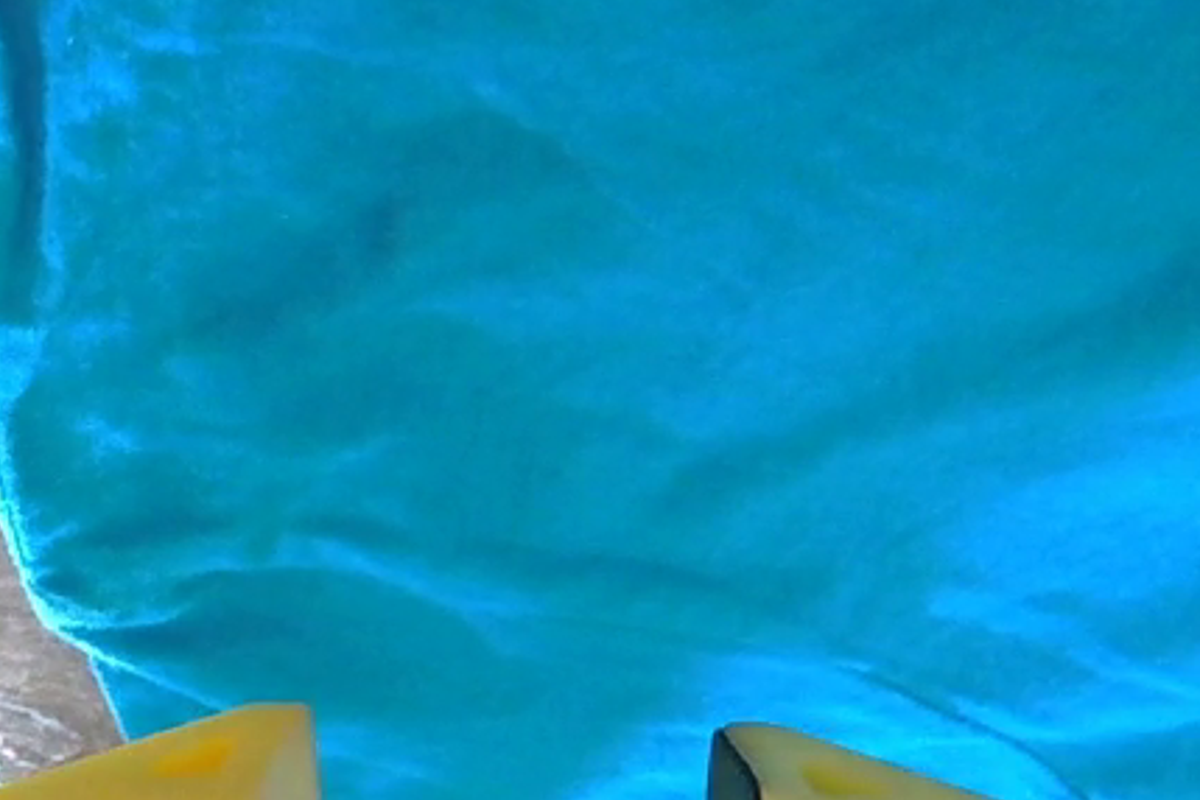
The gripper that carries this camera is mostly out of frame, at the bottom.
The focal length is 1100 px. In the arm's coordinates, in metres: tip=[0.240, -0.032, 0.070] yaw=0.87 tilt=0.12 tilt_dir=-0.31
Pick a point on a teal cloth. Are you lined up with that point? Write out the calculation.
Teal cloth: at (619, 227)
Going straight down, the gripper lands at: (493, 407)
Offset right in the picture: about 0.016 m
Offset up in the picture: about 0.025 m
Picture right, in the arm's axes = (cos(yaw), sin(yaw)) = (cos(0.87), sin(0.87)) = (0.645, 0.764)
Picture up, in the arm's axes = (-sin(yaw), cos(yaw)) = (-0.764, 0.645)
Move = offset right * picture right + offset up * picture up = 0.016 * (0.645, 0.764) + 0.025 * (-0.764, 0.645) = (-0.009, 0.028) m
New position = tip + move = (0.240, -0.032) + (-0.009, 0.028) = (0.231, -0.004) m
Distance to move = sqrt((-0.009)^2 + 0.028^2) = 0.029 m
Lined up (within 0.02 m)? 0.029 >= 0.02, so no
